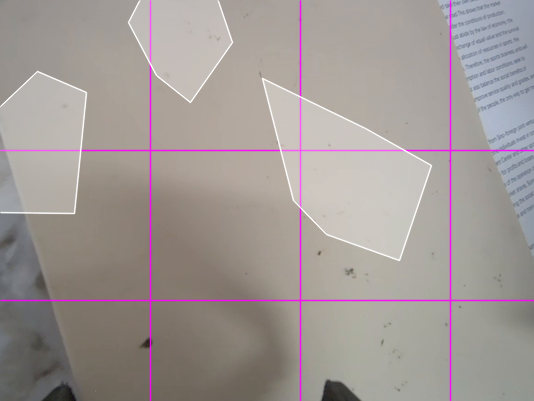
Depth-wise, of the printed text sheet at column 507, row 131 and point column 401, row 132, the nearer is point column 401, row 132.
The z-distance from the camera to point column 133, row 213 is 3.9 inches.
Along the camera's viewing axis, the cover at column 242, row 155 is 4.8 inches out.
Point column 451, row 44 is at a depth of 8.6 inches.
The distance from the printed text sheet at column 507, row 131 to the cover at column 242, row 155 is 7.4 inches.
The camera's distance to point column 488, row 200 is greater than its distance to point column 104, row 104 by 4.0 inches.
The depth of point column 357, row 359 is 5.3 inches.
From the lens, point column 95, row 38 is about 4.1 inches away.
